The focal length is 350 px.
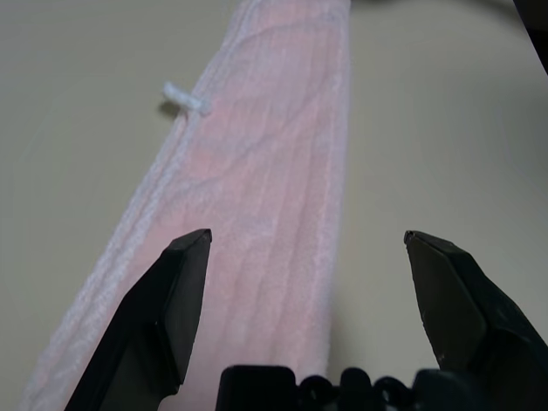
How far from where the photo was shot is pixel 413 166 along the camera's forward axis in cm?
25.2

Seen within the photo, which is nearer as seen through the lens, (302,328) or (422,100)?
(302,328)

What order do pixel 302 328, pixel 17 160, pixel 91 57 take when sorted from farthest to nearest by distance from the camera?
pixel 91 57 > pixel 17 160 > pixel 302 328

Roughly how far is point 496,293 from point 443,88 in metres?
0.285

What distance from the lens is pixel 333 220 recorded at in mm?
218

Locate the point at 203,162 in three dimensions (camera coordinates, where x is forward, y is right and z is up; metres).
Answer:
(0.230, -0.047, 0.028)

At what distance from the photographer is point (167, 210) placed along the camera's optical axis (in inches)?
8.33

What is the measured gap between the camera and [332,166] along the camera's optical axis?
0.242 meters

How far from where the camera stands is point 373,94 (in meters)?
0.302

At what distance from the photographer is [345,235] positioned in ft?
0.699

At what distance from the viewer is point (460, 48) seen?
1.177ft

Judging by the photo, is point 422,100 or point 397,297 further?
point 422,100

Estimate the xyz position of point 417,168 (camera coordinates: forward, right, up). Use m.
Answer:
(0.250, 0.105, 0.027)

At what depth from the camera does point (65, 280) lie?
7.40 inches

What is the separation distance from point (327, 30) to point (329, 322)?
1.031 ft

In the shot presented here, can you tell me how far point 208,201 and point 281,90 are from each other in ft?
0.438

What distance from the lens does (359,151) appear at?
25.8cm

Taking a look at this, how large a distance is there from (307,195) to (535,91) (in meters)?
0.262

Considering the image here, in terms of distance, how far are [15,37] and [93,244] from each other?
276mm

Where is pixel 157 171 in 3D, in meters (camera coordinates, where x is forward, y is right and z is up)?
(0.231, -0.078, 0.023)

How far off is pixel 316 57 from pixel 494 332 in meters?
0.315

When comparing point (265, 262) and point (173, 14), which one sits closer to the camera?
point (265, 262)

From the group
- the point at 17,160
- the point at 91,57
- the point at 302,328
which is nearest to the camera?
the point at 302,328
